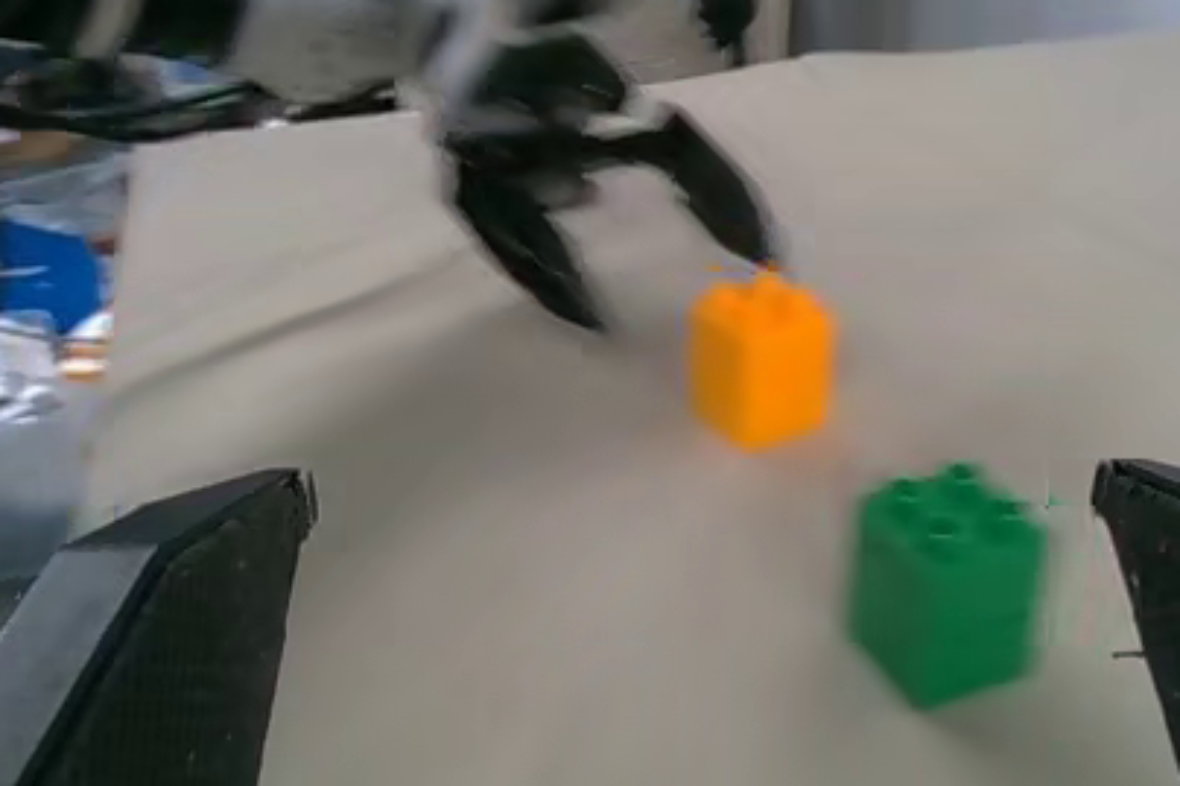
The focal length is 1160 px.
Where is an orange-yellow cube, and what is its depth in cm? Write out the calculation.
Location: (763, 355)
Opposite edges: (762, 273), (762, 448)
Size in the image = 448 - 273 = 175 px
Physical size: about 5.2 cm
Depth = focal length * physical size / size in the image = 1160 * 5.2 / 175 = 34.5 cm
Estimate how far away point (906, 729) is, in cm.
24.2
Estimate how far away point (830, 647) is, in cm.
26.5
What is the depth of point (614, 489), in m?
0.325
